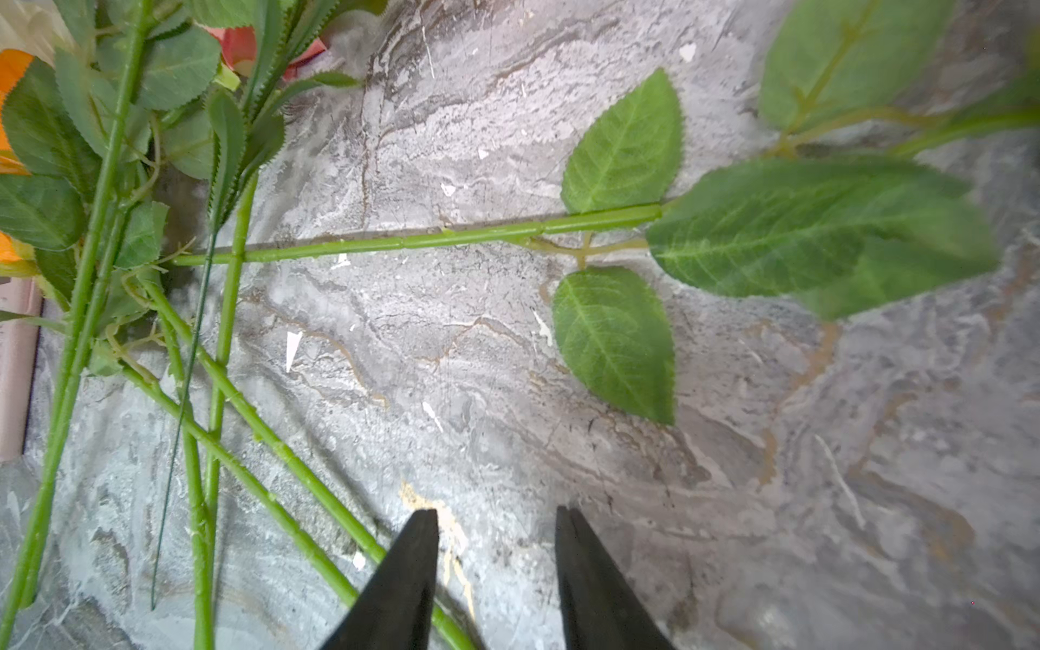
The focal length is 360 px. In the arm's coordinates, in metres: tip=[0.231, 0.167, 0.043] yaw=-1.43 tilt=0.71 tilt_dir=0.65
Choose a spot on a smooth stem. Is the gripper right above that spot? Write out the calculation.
Smooth stem: at (193, 472)
Going straight down, the gripper lands at: (541, 489)
Error right in the image ≈ -0.172 m
Error up in the image ≈ -0.009 m, ignoring height (the point only appears above the landing spot because of the viewpoint)
Image right, in the arm's axes = (cos(yaw), sin(yaw)) = (cos(-1.43), sin(-1.43)) = (0.140, -0.990)
Image up, in the arm's axes = (-sin(yaw), cos(yaw)) = (0.990, 0.140)
Move = error right * image right + error up * image up = -0.172 * (0.140, -0.990) + (-0.009) * (0.990, 0.140) = (-0.033, 0.169) m
New position = tip + move = (0.231, 0.167) + (-0.033, 0.169) = (0.198, 0.336) m
Distance to move = sqrt((-0.033)^2 + 0.169^2) = 0.172 m
Lined up (within 0.02 m)? 0.172 >= 0.02, so no
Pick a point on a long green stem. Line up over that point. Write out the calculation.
Long green stem: at (333, 506)
Going straight down, the gripper lands at: (541, 489)
Error right in the image ≈ -0.084 m
Error up in the image ≈ -0.013 m
Image right, in the arm's axes = (cos(yaw), sin(yaw)) = (cos(-1.43), sin(-1.43)) = (0.140, -0.990)
Image up, in the arm's axes = (-sin(yaw), cos(yaw)) = (0.990, 0.140)
Move = error right * image right + error up * image up = -0.084 * (0.140, -0.990) + (-0.013) * (0.990, 0.140) = (-0.025, 0.081) m
New position = tip + move = (0.231, 0.167) + (-0.025, 0.081) = (0.206, 0.248) m
Distance to move = sqrt((-0.025)^2 + 0.081^2) = 0.085 m
Lined up before the move (within 0.02 m)? 0.085 >= 0.02, so no
